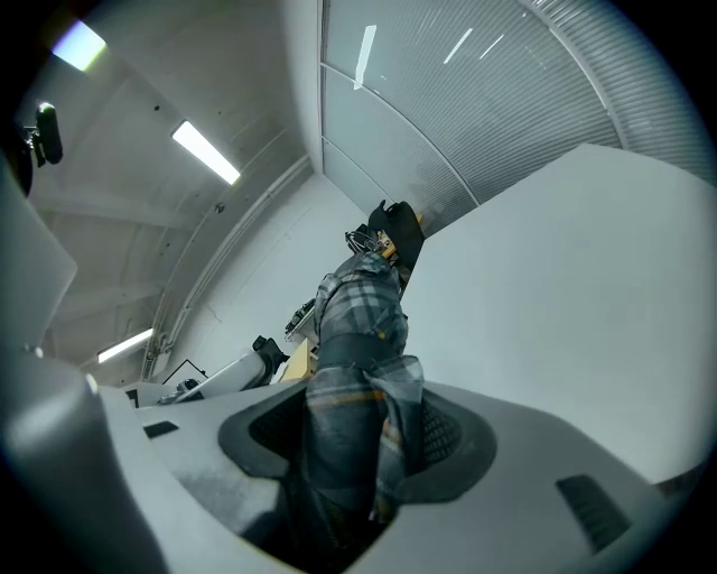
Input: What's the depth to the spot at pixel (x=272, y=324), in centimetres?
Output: 309.1 cm.
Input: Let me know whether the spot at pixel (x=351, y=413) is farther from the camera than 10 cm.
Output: No.
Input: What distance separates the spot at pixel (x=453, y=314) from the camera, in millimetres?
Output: 406 mm.
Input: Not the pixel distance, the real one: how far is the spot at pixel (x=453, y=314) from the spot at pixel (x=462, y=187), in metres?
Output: 1.255 m.
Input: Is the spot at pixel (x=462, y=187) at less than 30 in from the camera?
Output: No.
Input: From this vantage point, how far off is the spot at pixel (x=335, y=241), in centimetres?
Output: 307.9 cm.
